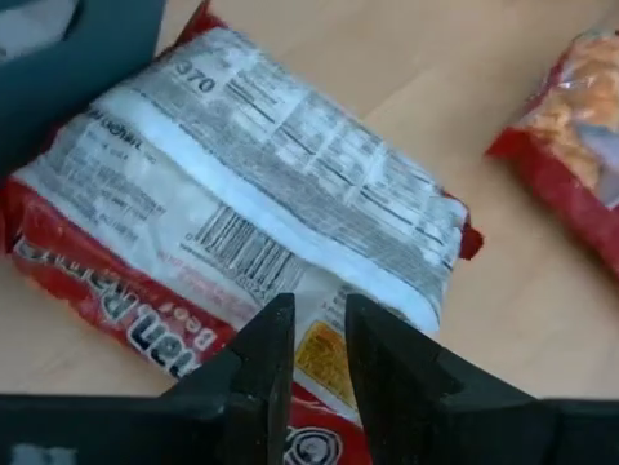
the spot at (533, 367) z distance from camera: 164 millimetres.
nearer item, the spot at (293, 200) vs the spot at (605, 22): The spot at (293, 200).
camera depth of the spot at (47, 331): 113 millimetres.
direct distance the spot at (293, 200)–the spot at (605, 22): 303 millimetres.
